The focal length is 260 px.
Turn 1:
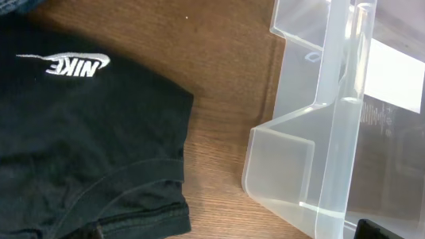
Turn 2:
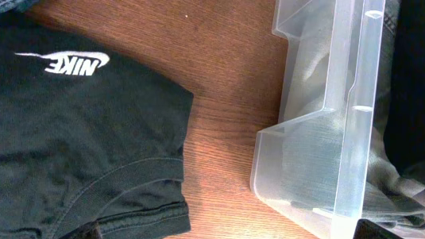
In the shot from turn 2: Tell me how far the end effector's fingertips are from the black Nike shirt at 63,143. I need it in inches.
5.4 in.
